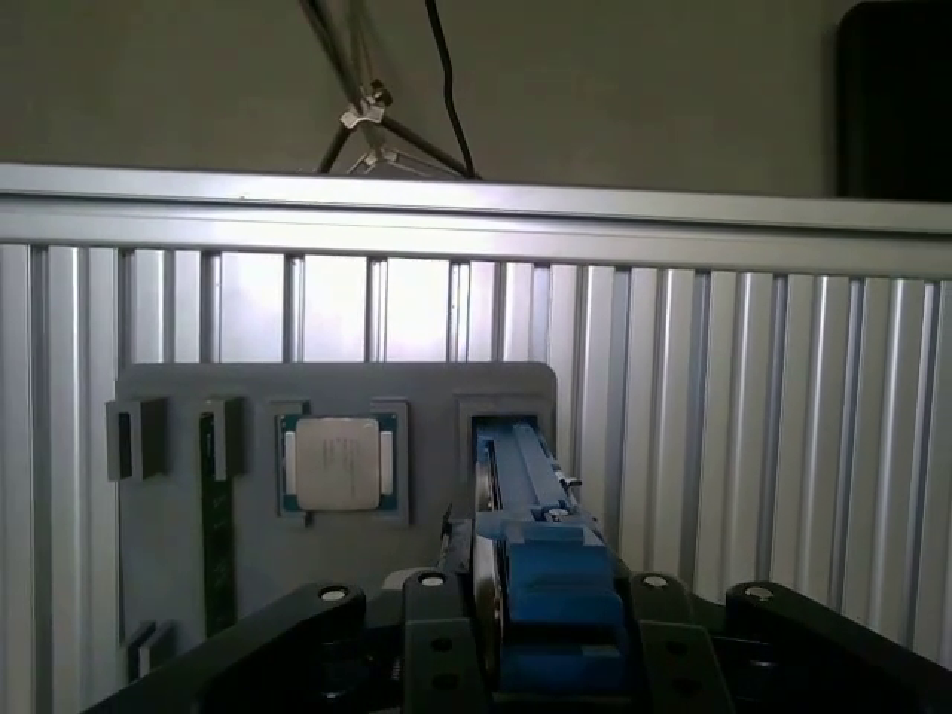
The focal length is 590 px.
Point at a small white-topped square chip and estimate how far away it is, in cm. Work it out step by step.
Position in the image: (335, 449)
Endpoints: (337, 418), (337, 510)
Size in the image = 510 - 418 = 92 px
Actual size ~ 4.3 cm
Depth = focal length * actual size / size in the image = 590 * 4.3 / 92 = 27.6 cm
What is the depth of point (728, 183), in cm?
112.4
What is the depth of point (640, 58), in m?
1.124
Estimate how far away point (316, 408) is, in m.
0.280
